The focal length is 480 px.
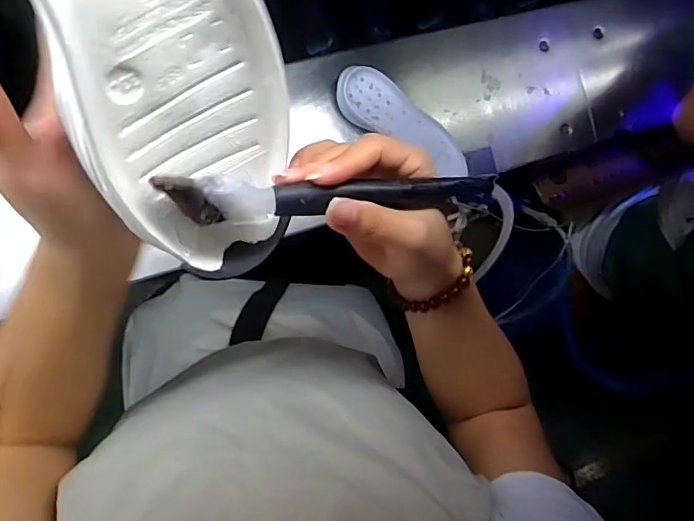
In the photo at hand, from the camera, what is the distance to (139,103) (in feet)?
0.633

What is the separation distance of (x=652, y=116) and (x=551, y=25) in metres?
0.219

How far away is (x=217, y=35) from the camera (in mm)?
198

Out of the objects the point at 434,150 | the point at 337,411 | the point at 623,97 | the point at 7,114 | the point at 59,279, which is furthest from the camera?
the point at 623,97

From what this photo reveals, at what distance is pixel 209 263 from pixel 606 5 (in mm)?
792

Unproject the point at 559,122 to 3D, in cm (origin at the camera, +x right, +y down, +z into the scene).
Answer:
(33.4, -21.7, 75.6)

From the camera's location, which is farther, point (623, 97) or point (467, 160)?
point (623, 97)

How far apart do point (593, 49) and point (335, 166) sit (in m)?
0.714

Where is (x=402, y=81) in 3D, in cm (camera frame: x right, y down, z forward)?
(7.9, -25.6, 68.8)

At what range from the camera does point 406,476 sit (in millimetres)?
247

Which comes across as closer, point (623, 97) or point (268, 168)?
point (268, 168)

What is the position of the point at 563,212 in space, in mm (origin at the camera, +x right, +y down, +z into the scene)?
(394, -87, 874)

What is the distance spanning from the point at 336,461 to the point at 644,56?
0.854 metres

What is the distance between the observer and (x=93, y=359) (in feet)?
0.942

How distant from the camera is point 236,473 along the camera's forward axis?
0.737ft

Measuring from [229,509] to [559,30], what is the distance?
2.579 ft

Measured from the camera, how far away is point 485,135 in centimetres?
71.4

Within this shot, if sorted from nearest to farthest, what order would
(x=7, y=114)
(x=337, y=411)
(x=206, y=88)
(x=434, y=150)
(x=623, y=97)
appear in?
(x=7, y=114) < (x=206, y=88) < (x=337, y=411) < (x=434, y=150) < (x=623, y=97)

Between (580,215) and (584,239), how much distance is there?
0.062 metres

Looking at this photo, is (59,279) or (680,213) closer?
(59,279)

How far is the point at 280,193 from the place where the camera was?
0.739ft

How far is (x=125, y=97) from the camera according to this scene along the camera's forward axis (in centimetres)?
18.8

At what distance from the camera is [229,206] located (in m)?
0.223
